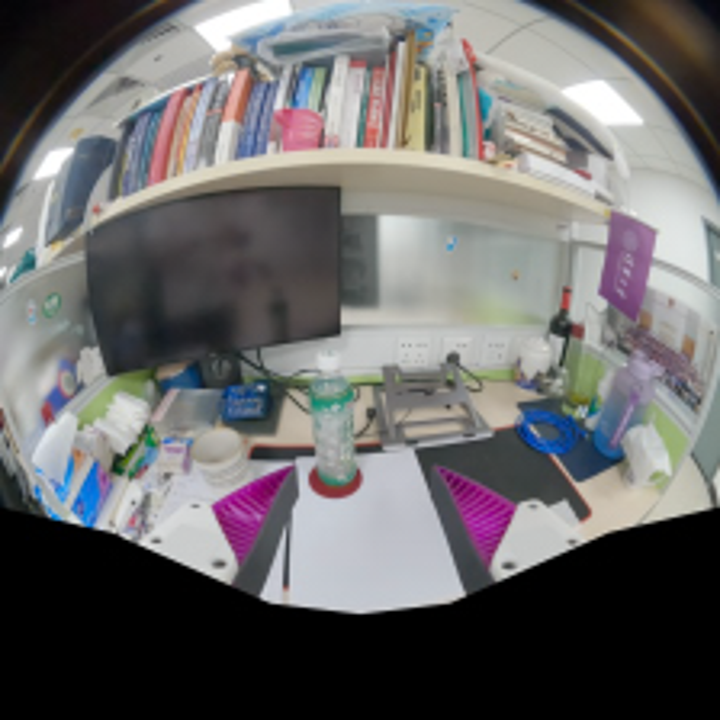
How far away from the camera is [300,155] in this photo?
1.006 feet

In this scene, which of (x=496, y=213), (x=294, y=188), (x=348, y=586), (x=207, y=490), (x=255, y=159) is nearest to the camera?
(x=348, y=586)

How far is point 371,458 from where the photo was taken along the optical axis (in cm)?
47.5

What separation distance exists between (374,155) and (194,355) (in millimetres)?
490

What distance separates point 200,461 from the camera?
1.198 feet

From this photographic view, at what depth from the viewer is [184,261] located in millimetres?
424

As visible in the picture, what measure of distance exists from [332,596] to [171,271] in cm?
57.7

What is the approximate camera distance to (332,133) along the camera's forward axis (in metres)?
0.32

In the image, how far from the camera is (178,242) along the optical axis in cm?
40.2

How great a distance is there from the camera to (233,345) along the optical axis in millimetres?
533

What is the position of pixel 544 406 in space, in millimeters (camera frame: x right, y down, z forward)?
(461, 119, 588)

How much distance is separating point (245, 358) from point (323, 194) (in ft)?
1.32

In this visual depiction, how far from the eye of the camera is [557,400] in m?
0.61

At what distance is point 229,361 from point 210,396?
97 millimetres

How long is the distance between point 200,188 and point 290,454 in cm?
49.6

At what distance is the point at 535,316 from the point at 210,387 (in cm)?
89.5

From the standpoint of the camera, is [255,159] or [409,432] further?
[409,432]

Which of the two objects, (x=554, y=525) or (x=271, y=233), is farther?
(x=271, y=233)

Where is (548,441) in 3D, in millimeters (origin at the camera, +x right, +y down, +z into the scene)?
(385, 171, 465)

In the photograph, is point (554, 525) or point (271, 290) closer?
point (554, 525)

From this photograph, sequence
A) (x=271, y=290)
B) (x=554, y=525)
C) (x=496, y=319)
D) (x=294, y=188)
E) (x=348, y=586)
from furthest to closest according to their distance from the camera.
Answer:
1. (x=496, y=319)
2. (x=271, y=290)
3. (x=294, y=188)
4. (x=348, y=586)
5. (x=554, y=525)

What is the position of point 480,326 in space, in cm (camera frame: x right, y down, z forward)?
(31.8, -8.7, 69.9)

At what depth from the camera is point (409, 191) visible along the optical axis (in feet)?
1.69
